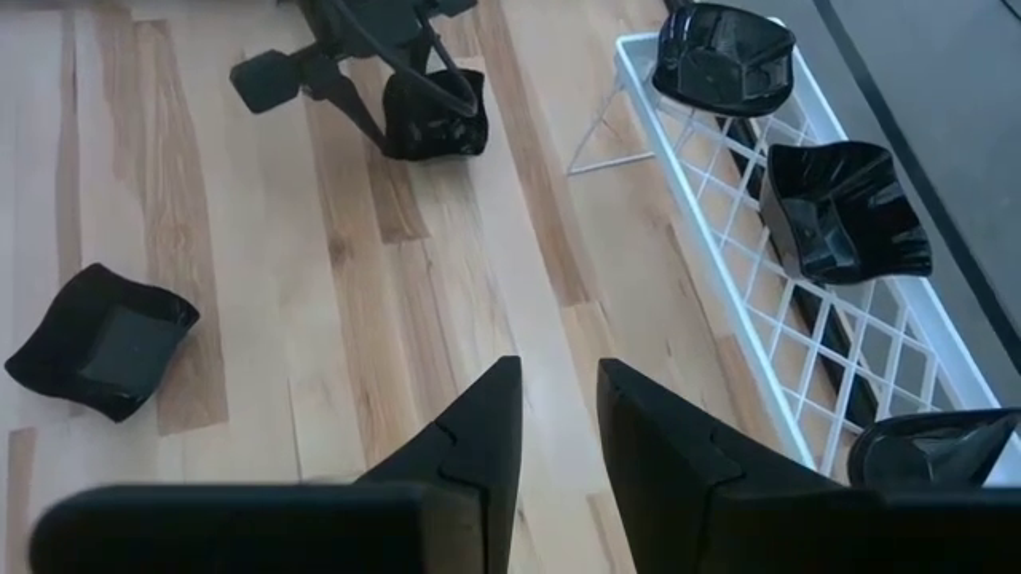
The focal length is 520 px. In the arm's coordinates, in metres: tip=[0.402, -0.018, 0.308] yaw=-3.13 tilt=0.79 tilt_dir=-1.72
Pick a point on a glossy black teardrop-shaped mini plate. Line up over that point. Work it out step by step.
Glossy black teardrop-shaped mini plate: at (93, 356)
Going straight down, the gripper lands at: (461, 477)
Error right in the picture ≈ -0.247 m
Error up in the picture ≈ 0.070 m
Picture right, in the arm's axes = (cos(yaw), sin(yaw)) = (cos(-3.13), sin(-3.13)) = (-1.000, -0.012)
Picture up, in the arm's axes = (-sin(yaw), cos(yaw)) = (0.012, -1.000)
Move = error right × picture right + error up × picture up = -0.247 × (-1.000, -0.012) + 0.070 × (0.012, -1.000) = (0.248, -0.067) m
Goal = tip + move = (0.402, -0.018) + (0.248, -0.067) = (0.650, -0.085) m
Distance to move = √(0.248² + (-0.067)²) = 0.257 m
Lined up already (within 0.02 m)? 0.257 ≥ 0.02, so no
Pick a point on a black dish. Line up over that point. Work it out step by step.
Black dish: at (725, 70)
Going straight down, the gripper lands at: (461, 477)
Error right in the picture ≈ 0.144 m
Error up in the picture ≈ 0.227 m
Picture right, in the arm's axes = (cos(yaw), sin(yaw)) = (cos(-3.13), sin(-3.13)) = (-1.000, -0.012)
Picture up, in the arm's axes = (-sin(yaw), cos(yaw)) = (0.012, -1.000)
Move = error right × picture right + error up × picture up = 0.144 × (-1.000, -0.012) + 0.227 × (0.012, -1.000) = (-0.141, -0.229) m
Goal = tip + move = (0.402, -0.018) + (-0.141, -0.229) = (0.261, -0.247) m
Distance to move = √((-0.141)² + (-0.229)²) = 0.269 m
Lined up already (within 0.02 m)? 0.269 ≥ 0.02, so no
